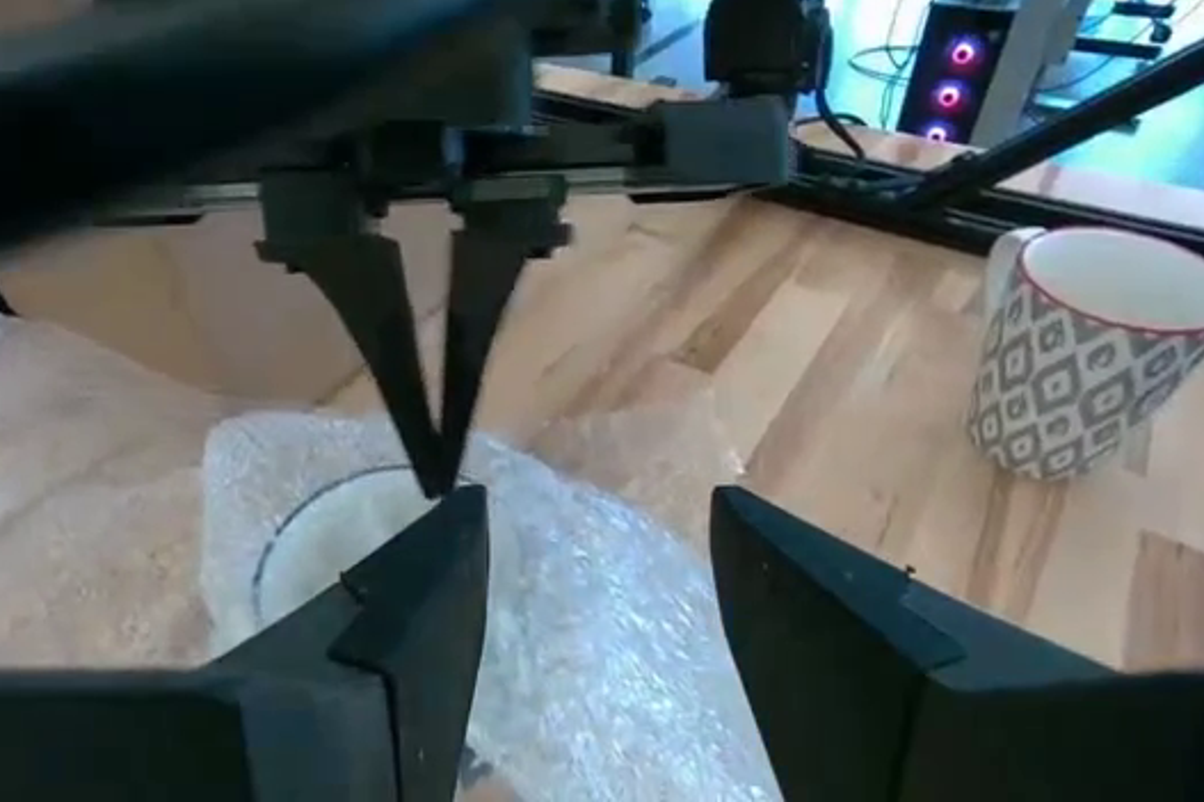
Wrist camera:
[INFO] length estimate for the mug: 11.5 centimeters
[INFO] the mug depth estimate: 31.5 centimeters
